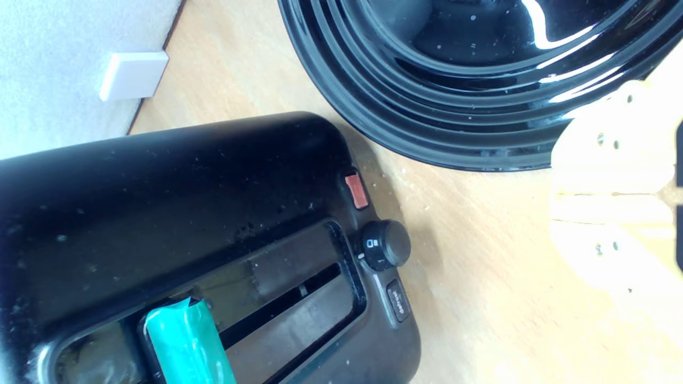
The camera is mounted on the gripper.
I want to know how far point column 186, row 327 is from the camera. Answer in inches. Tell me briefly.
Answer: Measured from the camera, point column 186, row 327 is 7.1 inches away.
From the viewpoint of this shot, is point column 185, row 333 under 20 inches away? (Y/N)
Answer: Y
